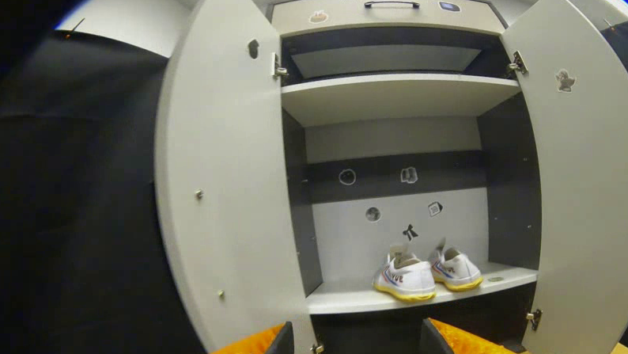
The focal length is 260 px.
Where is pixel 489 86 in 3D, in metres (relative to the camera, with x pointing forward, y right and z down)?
(0.384, 0.326, -0.222)

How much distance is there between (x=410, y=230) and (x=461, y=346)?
0.57m

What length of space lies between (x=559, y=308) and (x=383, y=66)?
741 millimetres

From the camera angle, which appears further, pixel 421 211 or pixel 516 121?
pixel 421 211

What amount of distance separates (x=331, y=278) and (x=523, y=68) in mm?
757

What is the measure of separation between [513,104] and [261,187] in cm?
53.3

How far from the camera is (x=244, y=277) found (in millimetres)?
230

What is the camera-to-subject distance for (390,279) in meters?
0.40

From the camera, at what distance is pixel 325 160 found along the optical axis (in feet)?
2.23

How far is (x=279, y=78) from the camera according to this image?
0.43m

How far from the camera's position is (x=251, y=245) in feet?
0.86

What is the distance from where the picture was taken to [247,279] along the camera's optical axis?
0.24 metres

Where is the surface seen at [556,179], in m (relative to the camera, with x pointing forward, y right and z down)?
(0.280, 0.399, -0.018)

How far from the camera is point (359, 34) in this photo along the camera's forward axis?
1.477ft

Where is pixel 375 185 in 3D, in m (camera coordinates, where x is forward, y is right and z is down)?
(0.650, 0.160, 0.024)

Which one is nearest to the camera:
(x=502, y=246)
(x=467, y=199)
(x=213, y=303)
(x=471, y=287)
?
(x=213, y=303)

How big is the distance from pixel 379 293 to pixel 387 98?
0.46 metres

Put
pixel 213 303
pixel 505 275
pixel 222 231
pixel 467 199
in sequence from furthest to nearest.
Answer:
pixel 467 199 → pixel 505 275 → pixel 222 231 → pixel 213 303

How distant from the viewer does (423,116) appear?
0.63 metres

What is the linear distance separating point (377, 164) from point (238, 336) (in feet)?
1.85

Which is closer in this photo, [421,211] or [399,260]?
[399,260]

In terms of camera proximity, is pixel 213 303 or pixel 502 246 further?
pixel 502 246

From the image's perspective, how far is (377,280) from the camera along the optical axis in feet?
1.52
